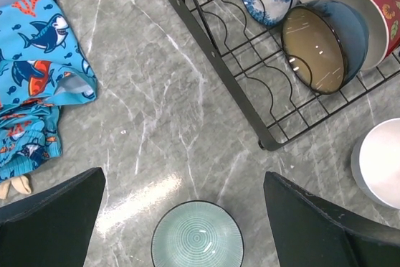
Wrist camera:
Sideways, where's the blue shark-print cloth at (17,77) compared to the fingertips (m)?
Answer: left 0.261 metres
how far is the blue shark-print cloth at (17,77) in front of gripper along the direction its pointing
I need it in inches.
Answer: approximately 9.9 inches
